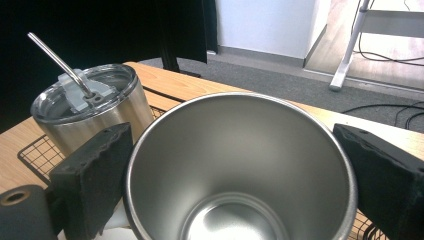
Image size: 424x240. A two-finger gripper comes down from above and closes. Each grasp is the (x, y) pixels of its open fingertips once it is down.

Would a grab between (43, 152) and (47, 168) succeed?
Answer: Yes

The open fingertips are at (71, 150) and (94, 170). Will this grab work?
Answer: No

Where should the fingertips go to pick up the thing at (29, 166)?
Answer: [[41, 153], [46, 169]]

